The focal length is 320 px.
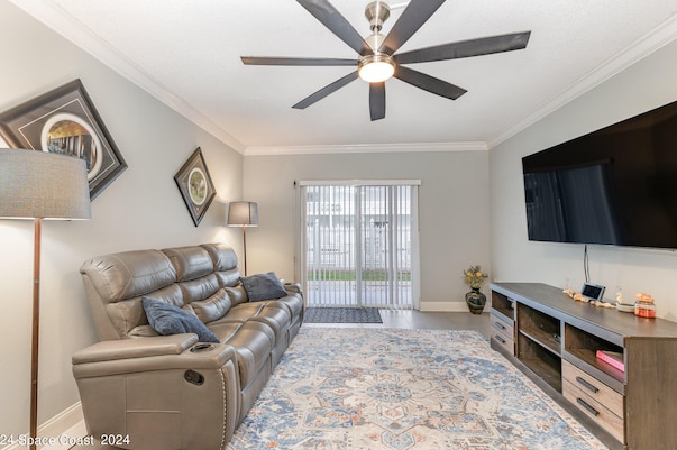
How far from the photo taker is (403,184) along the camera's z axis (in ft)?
16.5

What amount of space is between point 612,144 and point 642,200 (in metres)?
0.47

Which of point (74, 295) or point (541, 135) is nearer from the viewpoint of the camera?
point (74, 295)

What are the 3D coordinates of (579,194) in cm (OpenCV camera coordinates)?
(200, -25, 266)

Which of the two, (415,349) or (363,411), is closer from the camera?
(363,411)

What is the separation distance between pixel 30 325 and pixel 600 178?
3881 mm

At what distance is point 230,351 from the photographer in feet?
5.89

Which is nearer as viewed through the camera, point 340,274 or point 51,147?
point 51,147

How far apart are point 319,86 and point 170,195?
1.80 metres

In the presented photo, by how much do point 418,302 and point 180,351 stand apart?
398 cm

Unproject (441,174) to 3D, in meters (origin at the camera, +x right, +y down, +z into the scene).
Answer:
(1.63, -0.80, 5.02)

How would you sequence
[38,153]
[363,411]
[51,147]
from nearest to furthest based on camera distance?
[38,153], [51,147], [363,411]

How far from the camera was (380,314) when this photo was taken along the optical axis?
4776mm

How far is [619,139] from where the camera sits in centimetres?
230

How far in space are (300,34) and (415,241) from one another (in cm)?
365

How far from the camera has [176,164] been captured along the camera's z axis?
10.6ft

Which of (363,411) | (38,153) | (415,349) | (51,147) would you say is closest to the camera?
(38,153)

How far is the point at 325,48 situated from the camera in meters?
2.28

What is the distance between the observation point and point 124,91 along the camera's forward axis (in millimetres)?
2479

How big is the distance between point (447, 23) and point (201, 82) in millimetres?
2066

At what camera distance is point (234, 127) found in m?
4.03

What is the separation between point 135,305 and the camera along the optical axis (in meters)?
2.04

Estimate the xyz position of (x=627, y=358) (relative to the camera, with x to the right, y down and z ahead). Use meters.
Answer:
(1.58, 0.73, 1.77)
